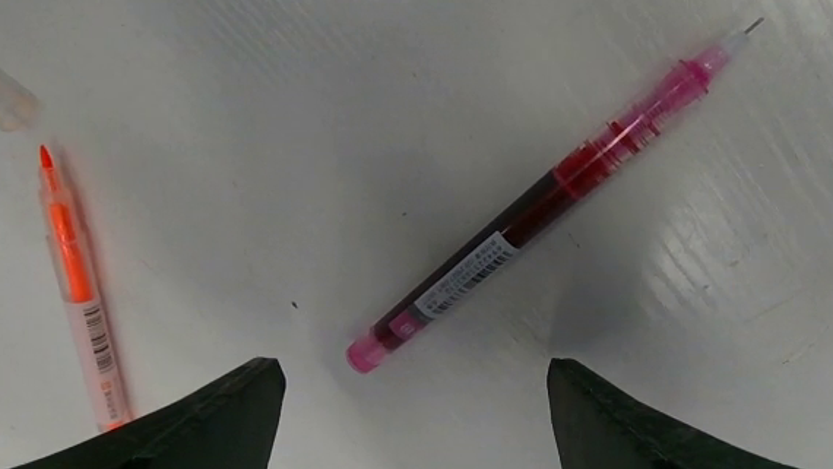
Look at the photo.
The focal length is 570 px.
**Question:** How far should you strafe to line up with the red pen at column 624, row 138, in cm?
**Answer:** right 5 cm

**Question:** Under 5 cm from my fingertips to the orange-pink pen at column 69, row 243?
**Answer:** no

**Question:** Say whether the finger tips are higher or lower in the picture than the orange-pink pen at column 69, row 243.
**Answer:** lower

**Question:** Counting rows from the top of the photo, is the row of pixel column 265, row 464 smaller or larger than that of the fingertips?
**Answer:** larger

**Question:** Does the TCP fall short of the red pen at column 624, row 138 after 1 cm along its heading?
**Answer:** yes

